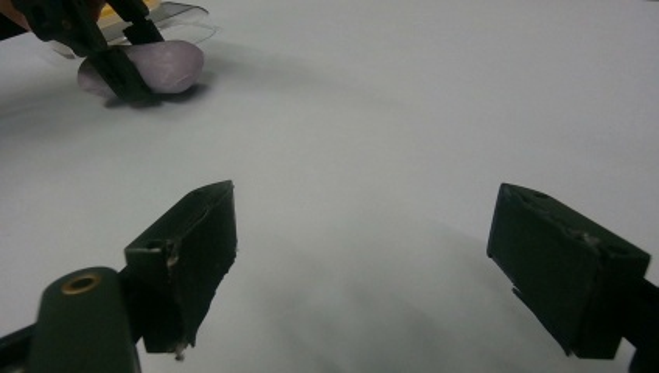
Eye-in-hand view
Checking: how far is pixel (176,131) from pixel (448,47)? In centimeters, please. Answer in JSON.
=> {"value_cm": 22.3}
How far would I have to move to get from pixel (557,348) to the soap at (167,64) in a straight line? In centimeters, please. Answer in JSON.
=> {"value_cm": 26.7}
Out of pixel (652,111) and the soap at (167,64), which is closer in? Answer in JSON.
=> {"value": "pixel (652,111)"}
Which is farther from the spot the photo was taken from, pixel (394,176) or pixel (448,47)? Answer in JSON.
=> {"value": "pixel (448,47)"}
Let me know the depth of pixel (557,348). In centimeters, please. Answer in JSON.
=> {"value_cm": 11.0}
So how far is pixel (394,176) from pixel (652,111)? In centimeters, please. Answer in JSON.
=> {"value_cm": 15.4}
